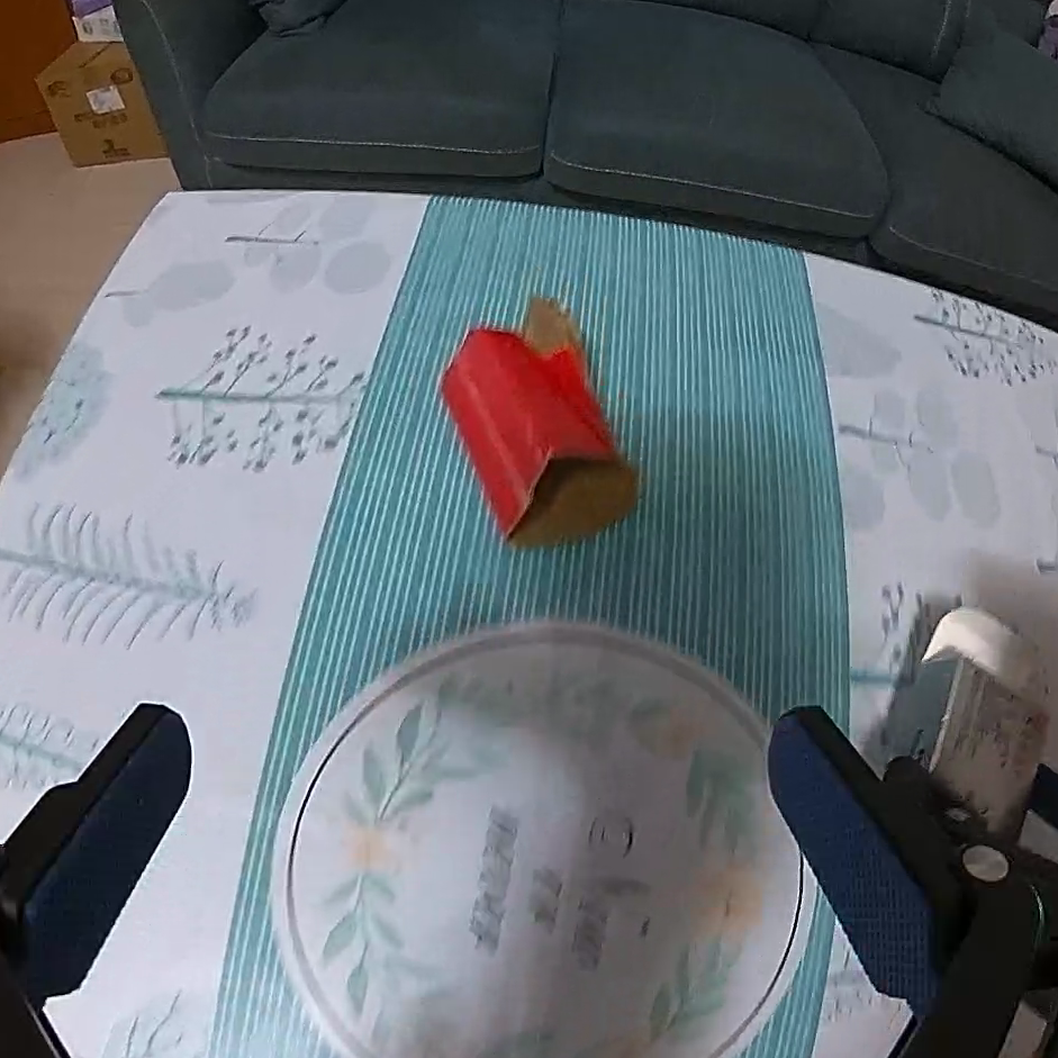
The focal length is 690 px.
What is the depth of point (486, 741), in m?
0.242
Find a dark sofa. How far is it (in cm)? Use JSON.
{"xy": [644, 27], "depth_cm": 105.1}
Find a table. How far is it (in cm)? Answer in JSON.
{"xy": [116, 477], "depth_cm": 29.1}
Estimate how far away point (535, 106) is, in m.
0.927
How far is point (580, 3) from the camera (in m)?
1.111
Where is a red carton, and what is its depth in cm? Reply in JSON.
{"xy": [532, 432], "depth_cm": 23.9}
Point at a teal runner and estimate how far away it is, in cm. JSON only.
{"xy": [611, 286], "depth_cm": 34.0}
